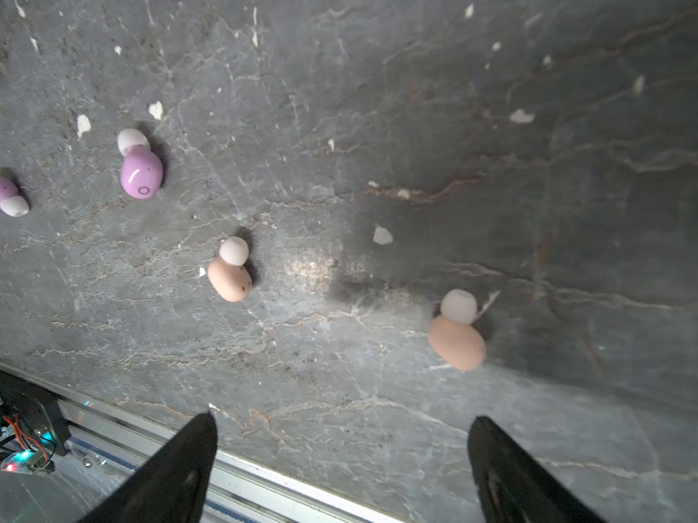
**Give me the side offset to the lilac earbud @ (141, 173), measured from the fingertips. Use centimetres.**
Left: 9.1 cm.

**How far should the fingers shift up or down, in the wrist frame, to be in line with the lilac earbud @ (141, 173) in centimetres?**
Up: 6.3 cm.

**How far is it, along the gripper's heading, from the fingertips to the lilac earbud @ (141, 173) in centimetres?**
6.8 cm.

